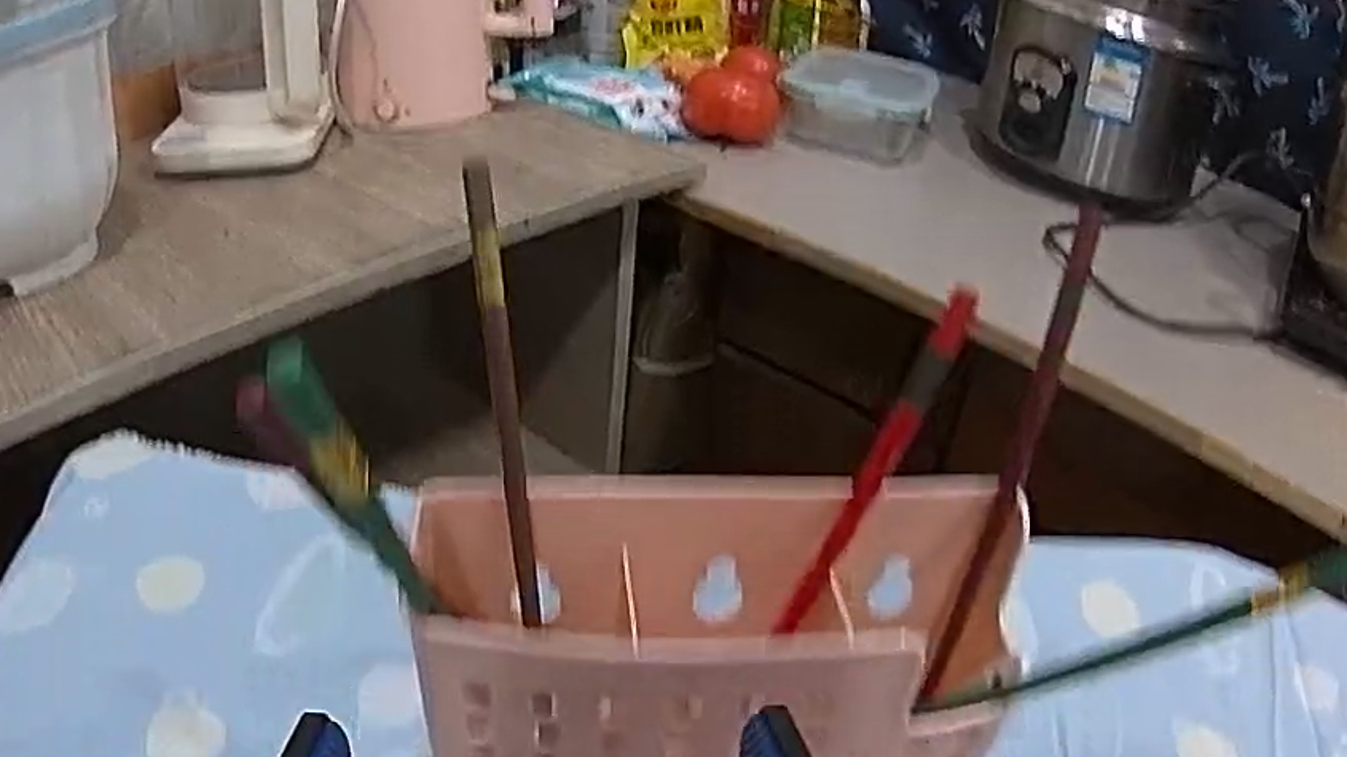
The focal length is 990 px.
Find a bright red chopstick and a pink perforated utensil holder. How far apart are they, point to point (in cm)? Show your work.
Bright red chopstick: pixel (950, 327), depth: about 27.1 cm
Pink perforated utensil holder: pixel (587, 737), depth: about 26.8 cm
Difference across the image: about 15.9 cm
Depth difference = 27.1 - 26.8 = 0.3 cm
Total distance = sqrt(difference across the image^2 + depth difference^2) = sqrt(15.9^2 + 0.3^2) = 15.9 cm
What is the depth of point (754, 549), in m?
0.305
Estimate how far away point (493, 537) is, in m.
0.301
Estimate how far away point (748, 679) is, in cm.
24.7
